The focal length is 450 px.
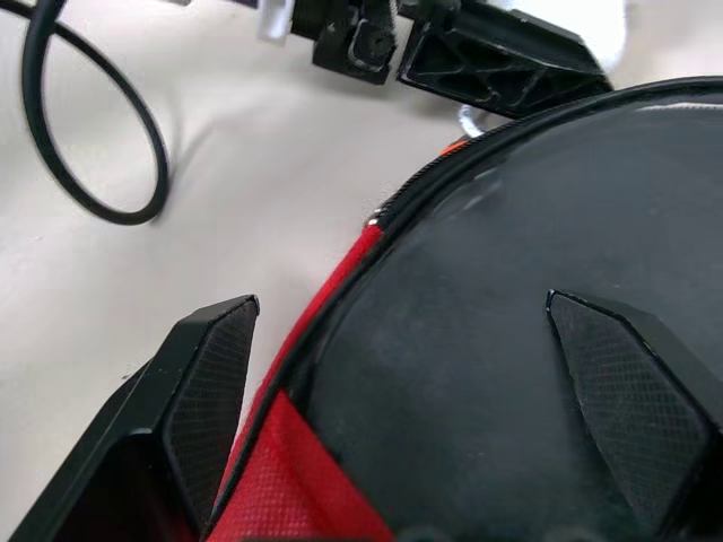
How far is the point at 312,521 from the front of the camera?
0.267ft

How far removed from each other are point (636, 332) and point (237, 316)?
0.245 feet

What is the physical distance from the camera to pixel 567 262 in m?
0.114

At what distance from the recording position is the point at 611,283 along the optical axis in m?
0.111

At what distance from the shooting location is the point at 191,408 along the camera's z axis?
6.7 cm

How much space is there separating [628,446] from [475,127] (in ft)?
0.383

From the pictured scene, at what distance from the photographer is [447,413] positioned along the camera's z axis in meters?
0.099

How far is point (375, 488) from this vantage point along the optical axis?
0.091 metres

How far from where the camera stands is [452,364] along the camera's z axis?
0.104 m

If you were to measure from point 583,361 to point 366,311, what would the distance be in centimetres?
4.8

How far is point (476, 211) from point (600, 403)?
56 mm

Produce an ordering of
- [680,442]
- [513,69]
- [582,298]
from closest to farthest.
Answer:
1. [680,442]
2. [582,298]
3. [513,69]

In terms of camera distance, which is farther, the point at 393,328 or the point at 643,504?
the point at 393,328

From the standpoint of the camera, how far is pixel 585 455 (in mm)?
93

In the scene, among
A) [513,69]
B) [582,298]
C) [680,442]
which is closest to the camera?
[680,442]

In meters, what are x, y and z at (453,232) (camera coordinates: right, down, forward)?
(0.026, -0.010, 0.116)

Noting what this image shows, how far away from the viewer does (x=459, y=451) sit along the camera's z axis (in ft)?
0.316

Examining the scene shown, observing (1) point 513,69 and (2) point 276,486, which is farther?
(1) point 513,69

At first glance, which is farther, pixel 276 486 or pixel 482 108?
pixel 482 108

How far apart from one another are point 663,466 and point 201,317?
0.079m

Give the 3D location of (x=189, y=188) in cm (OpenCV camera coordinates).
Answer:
(-6.5, -3.3, 17.6)

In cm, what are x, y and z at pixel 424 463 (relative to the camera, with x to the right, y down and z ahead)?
(1.5, 4.1, 9.5)

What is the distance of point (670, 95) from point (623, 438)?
114 mm
